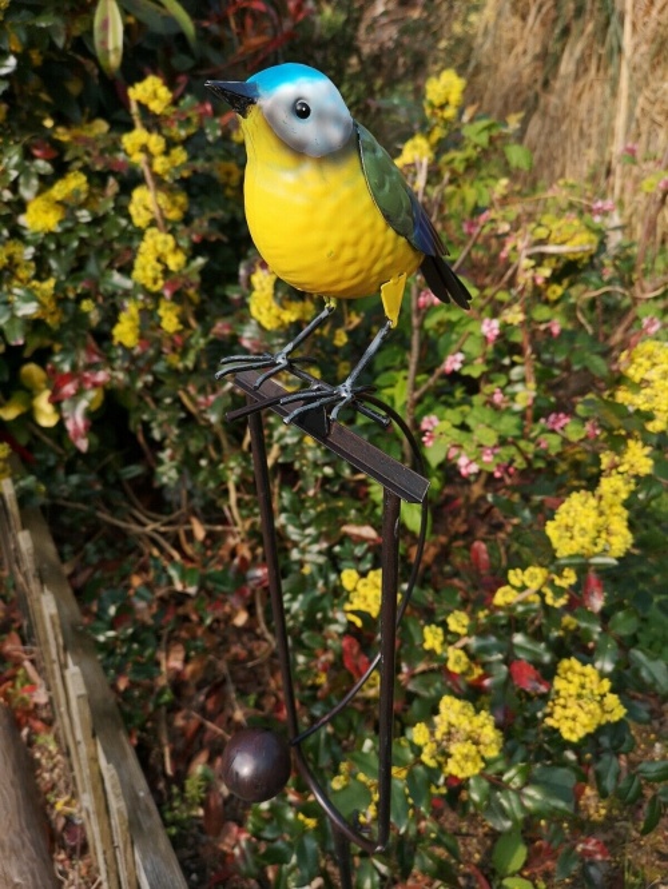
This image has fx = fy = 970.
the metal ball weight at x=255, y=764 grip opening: 42 millimetres
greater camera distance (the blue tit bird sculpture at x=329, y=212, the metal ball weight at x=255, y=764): the metal ball weight
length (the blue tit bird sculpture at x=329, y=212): 145 millimetres
